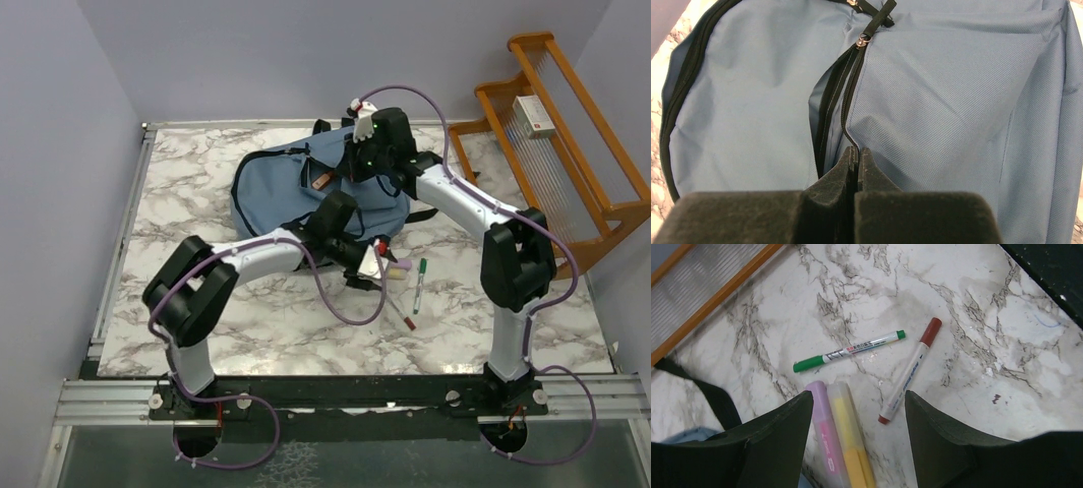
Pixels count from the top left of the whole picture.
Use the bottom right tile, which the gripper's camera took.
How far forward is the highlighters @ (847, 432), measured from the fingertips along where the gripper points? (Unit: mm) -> That'd be 14 mm.
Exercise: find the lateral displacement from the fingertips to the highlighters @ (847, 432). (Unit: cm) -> It's 1.5 cm left.
